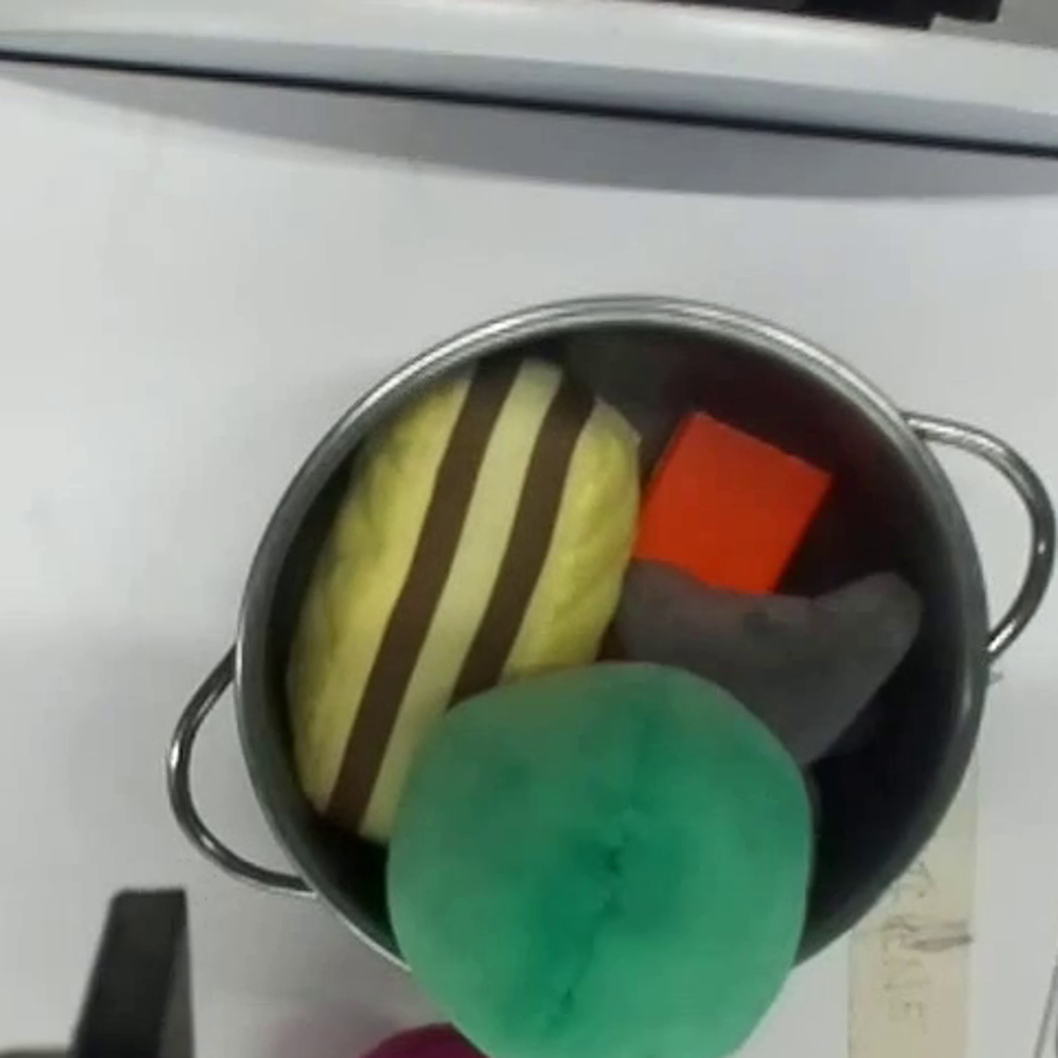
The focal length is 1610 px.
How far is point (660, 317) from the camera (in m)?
0.24
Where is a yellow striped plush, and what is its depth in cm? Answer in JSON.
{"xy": [458, 577], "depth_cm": 26.7}
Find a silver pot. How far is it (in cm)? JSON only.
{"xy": [953, 645], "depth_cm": 26.3}
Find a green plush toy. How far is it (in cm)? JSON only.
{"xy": [601, 874], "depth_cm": 22.7}
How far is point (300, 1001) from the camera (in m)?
0.35
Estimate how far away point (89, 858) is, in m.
0.34
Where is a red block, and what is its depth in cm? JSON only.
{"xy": [733, 504], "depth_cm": 29.0}
